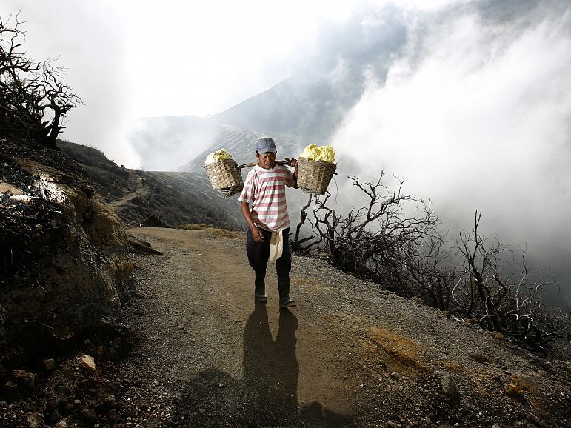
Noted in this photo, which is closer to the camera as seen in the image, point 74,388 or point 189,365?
point 74,388

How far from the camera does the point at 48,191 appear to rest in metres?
3.01

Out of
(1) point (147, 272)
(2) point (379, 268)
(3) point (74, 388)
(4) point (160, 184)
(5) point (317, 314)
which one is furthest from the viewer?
(4) point (160, 184)

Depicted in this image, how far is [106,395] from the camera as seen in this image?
2348mm

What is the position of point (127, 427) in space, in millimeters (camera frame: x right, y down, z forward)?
(-1091, 1480, 2167)

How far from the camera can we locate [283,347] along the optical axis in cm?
315

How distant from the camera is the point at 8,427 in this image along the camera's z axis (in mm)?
1868

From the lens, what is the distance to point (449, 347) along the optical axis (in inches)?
141

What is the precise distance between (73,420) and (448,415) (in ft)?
9.37

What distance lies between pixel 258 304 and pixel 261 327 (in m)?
0.52

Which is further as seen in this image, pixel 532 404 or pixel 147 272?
pixel 147 272

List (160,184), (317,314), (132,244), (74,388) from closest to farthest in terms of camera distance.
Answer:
(74,388), (317,314), (132,244), (160,184)

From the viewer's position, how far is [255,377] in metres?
2.75

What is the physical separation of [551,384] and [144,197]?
2193 centimetres

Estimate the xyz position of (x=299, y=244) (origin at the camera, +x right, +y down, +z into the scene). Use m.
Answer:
(0.39, 0.86, 8.64)

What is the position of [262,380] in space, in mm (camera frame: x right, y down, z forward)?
(-200, 1460, 2720)

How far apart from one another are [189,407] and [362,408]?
4.60ft

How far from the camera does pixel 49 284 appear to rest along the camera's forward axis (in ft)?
8.64

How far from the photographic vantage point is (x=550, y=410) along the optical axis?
277cm

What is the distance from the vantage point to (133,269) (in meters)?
4.70

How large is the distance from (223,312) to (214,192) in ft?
139

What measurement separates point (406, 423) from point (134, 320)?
109 inches

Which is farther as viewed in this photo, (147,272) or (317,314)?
(147,272)
